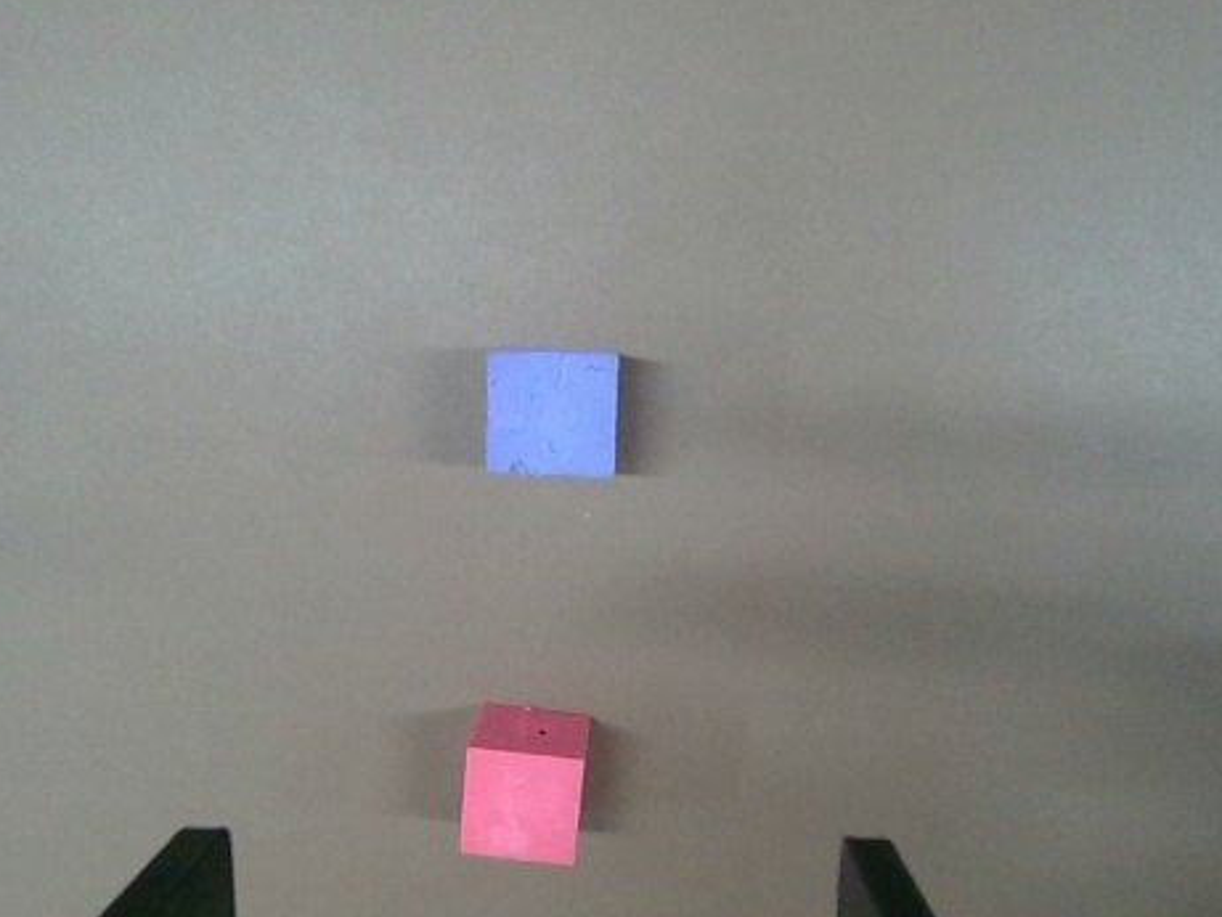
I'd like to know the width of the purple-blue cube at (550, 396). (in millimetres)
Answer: 60 millimetres
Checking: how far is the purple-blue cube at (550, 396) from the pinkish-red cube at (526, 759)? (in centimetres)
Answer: 18.3 centimetres
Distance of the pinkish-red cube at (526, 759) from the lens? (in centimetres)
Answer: 51.8 centimetres
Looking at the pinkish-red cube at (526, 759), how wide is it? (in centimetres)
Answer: 6.0 centimetres
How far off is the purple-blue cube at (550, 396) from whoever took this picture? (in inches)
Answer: 19.1 inches
